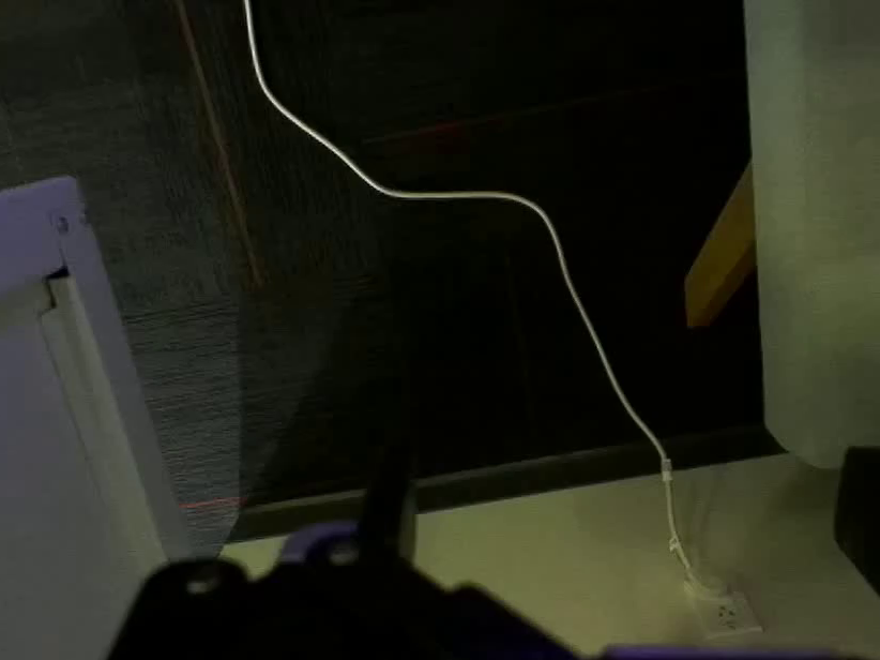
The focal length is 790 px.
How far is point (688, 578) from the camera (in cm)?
108.6
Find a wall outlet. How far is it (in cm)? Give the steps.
Pixel: (729, 619)
Endpoints: (699, 617), (752, 609)
Span in pixels = sqrt((752 - 699)**2 + (617 - 609)**2) = 54 px
Actual span ~ 6.7 cm
Distance = focal length * actual span / span in pixels = 790 * 6.7 / 54 = 98.0 cm
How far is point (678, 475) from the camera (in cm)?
135.6
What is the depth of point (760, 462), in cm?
134.0
